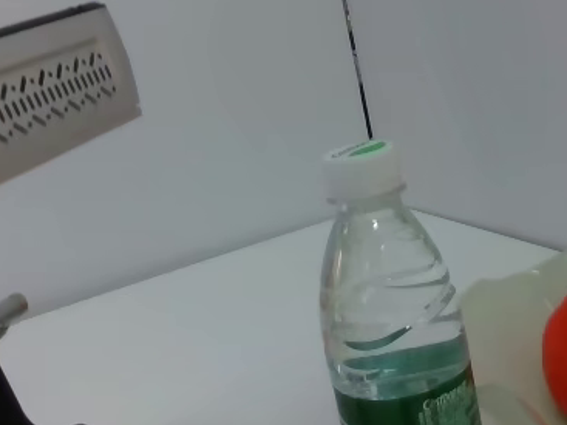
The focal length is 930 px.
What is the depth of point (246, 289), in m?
0.790
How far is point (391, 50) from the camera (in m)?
0.890
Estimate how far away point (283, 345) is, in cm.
65.8
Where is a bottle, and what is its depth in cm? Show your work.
Position in the image: (390, 317)
Endpoints: (324, 337), (457, 310)
Size in pixels = sqrt((457 - 324)**2 + (337 - 310)**2) = 136 px
Real size ~ 5.6 cm
Distance from the camera = focal length * real size / size in pixels = 930 * 5.6 / 136 = 38.3 cm
